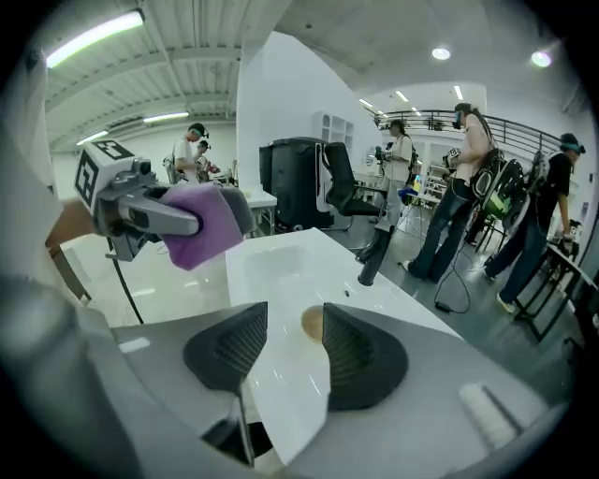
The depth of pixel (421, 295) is 0.87 metres.
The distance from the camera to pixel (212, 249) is 0.16 metres.
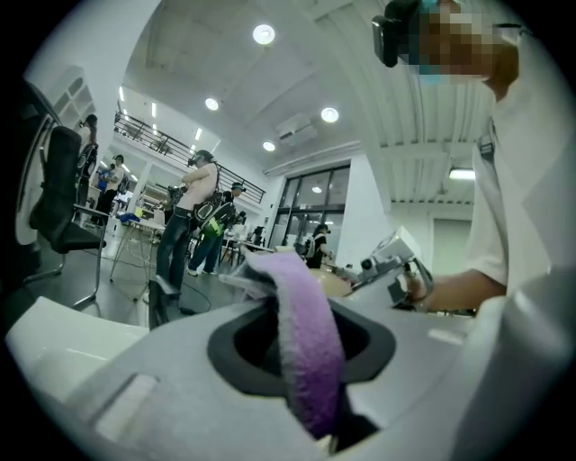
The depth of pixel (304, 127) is 4.47 metres.
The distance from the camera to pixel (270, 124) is 4.93 metres.
